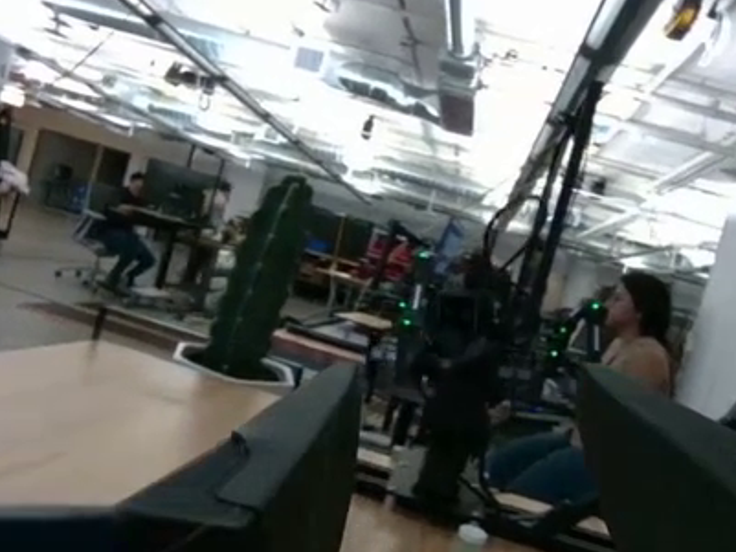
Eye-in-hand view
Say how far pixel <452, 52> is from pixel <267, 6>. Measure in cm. About 151.6 cm.
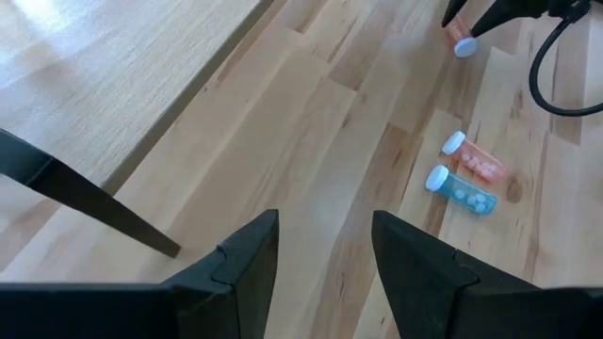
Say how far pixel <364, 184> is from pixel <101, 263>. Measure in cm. About 23.7 cm.
